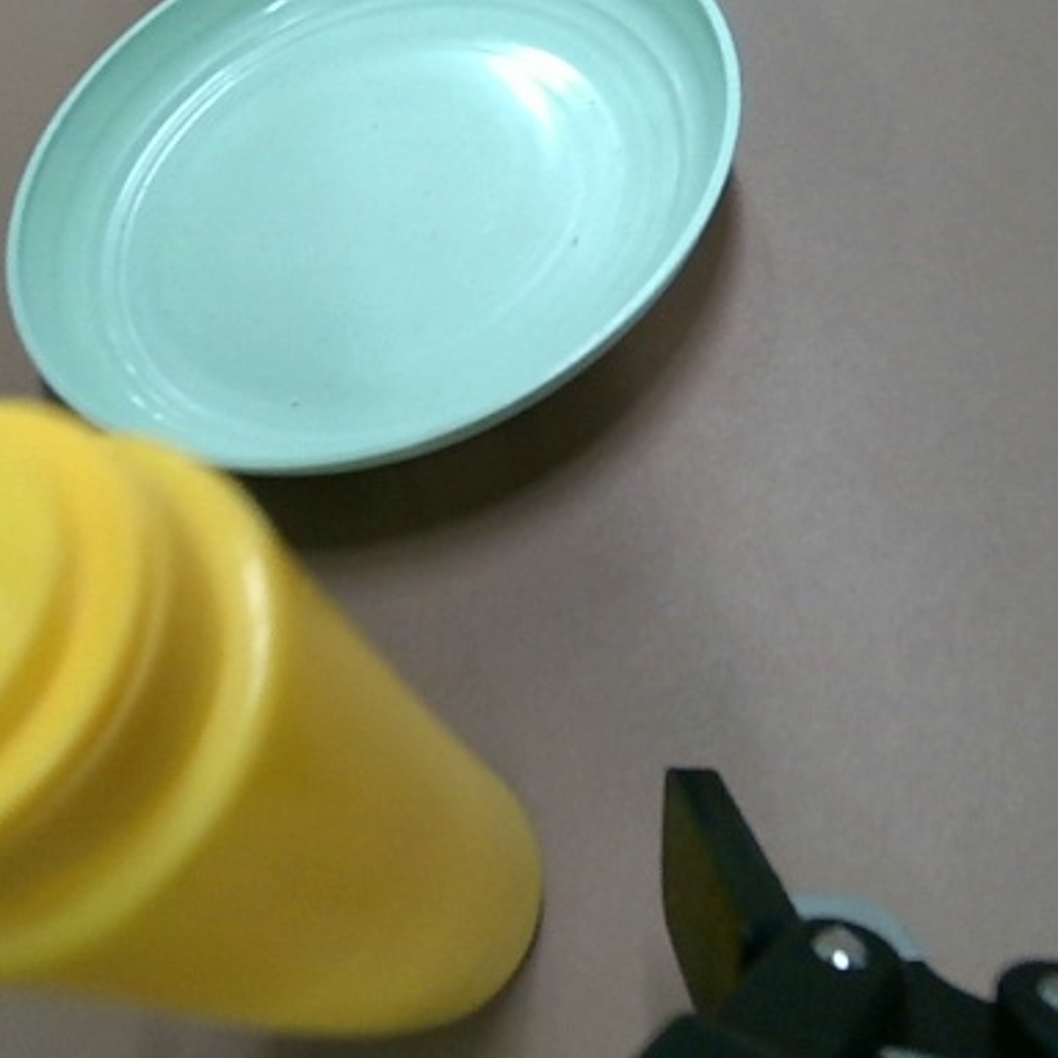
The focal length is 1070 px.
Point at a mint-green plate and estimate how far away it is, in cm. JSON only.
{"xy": [396, 167], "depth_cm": 30.0}
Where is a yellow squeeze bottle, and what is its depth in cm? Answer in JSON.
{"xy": [40, 705], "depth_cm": 7.6}
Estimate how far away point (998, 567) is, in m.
0.207
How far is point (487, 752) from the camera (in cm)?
21.3
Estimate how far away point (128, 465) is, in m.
0.085
